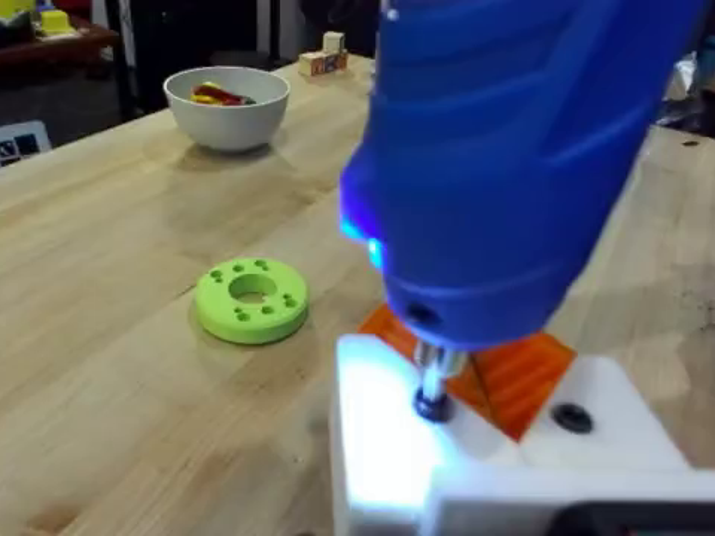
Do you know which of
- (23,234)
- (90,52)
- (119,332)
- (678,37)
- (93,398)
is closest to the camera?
(678,37)

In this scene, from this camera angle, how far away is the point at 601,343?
17.57 inches

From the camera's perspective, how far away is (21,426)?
0.32m

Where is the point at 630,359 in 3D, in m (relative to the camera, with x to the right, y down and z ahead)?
(0.208, 0.070, 0.434)

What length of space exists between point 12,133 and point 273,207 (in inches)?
46.17

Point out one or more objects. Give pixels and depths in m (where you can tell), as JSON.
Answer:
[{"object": "white bowl", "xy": [225, 103]}, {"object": "lime-green disc", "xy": [252, 300], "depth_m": 0.432}]

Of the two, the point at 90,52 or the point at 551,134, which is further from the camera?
the point at 90,52

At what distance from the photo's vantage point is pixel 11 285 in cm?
42.2

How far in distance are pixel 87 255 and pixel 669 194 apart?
0.66m

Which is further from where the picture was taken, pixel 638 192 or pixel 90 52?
pixel 90 52

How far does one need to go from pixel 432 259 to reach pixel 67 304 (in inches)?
15.21

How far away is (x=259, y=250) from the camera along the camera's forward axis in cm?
49.8

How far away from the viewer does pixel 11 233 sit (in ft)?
1.57

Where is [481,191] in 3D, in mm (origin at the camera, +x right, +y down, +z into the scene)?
(22, -14, 100)

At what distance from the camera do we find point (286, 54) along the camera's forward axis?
2.62m

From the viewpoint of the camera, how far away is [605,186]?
0.348 ft

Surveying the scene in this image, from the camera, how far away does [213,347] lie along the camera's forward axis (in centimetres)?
39.1
